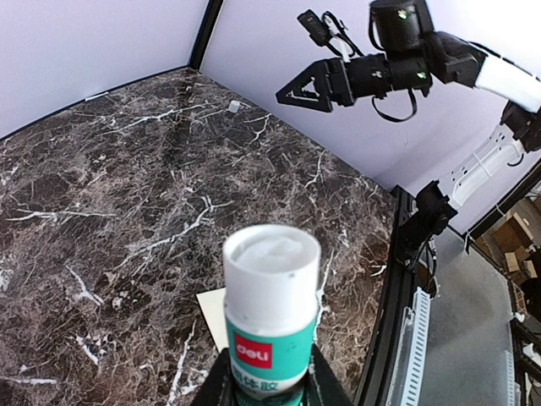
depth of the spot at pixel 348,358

36.8 cm

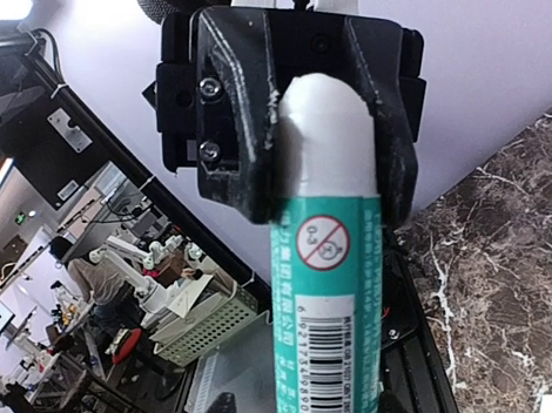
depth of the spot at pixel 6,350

267.5 cm

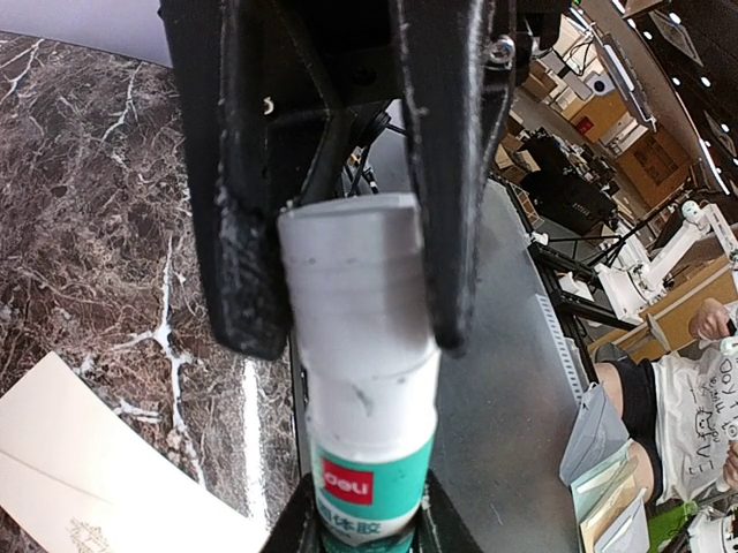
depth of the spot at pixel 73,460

19.4 cm

